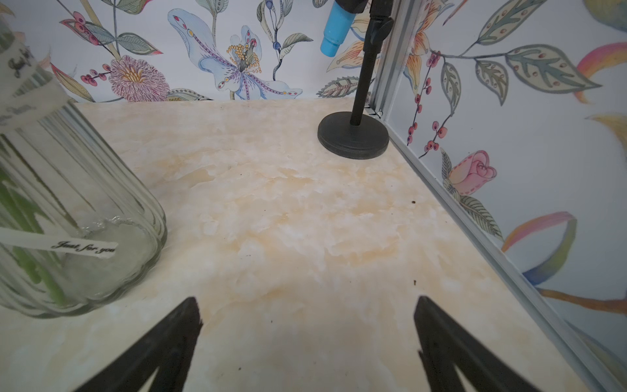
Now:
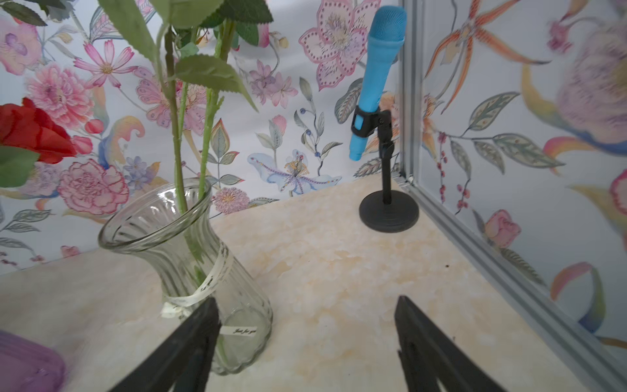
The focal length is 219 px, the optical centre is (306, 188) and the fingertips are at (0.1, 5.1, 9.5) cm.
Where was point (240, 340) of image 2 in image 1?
[82, 261]
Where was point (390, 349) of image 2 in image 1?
[334, 289]
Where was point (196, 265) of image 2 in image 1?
out of view
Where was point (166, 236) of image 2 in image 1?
out of view
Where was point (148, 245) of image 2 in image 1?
out of view
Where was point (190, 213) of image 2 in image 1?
out of view
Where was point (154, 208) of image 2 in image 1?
out of view
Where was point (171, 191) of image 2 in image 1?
out of view
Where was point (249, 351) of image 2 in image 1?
[110, 283]
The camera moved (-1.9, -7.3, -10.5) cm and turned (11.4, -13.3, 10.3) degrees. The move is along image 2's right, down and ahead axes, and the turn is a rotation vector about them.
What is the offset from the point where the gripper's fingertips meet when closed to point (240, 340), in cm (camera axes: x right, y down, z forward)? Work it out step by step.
Match in image 1: (82, 261)
Lens distortion: small
Without the rotation = (82, 261) rotated by (-11.4, 13.3, -10.3) degrees = (170, 328)
Shift in x = 170 − 240 = -70 px
Pixels from centre = 170 − 306 = -136 px
Depth = (focal length × move right − pixels from centre × move ahead) / shift = (219 × (-1.9) − (-136) × (-10.5)) / (-70) = (-416.1 − 1428) / (-70) = -1844.1 / (-70) = 26.3 cm
Right of the camera ≈ -8.0 cm
Down from the camera ≈ 17.0 cm
From the fingertips = (right, down, depth) − fingertips = (-8.0, 17.0, 26.3) − (0.1, 5.1, 9.5) = (-8.1, 11.9, 16.8) cm
Would closing now pinch that exact spot? no
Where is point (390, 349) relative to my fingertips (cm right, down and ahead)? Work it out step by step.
Match in image 1: (334, 289)
Lens distortion: small
Without the rotation = (334, 289) rotated by (-11.4, 13.3, -10.3) degrees = (422, 345)
Shift in x = 422 − 390 = 32 px
Pixels from centre = 422 − 306 = 116 px
Depth = (focal length × move right − pixels from centre × move ahead) / shift = (219 × (-1.9) − 116 × (-10.5)) / 32 = (-416.1 − (-1218)) / 32 = 801.9 / 32 = 25.1 cm
Right of the camera ≈ 9.6 cm
Down from the camera ≈ 17.2 cm
From the fingertips = (right, down, depth) − fingertips = (9.6, 17.2, 25.1) − (0.1, 5.1, 9.5) = (9.5, 12.1, 15.6) cm
Would closing now pinch that exact spot? no
